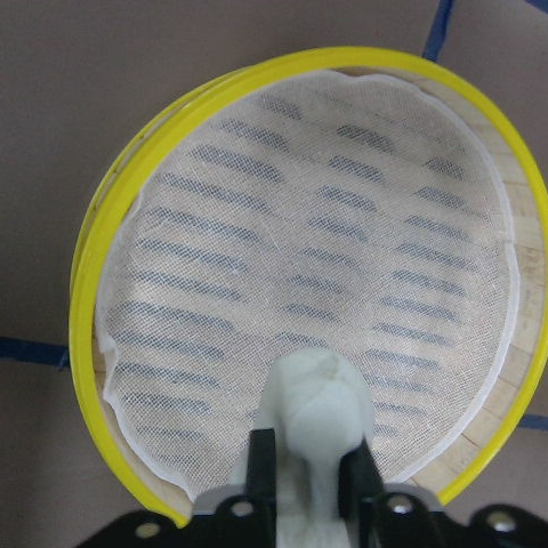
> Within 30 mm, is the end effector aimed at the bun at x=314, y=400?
Yes
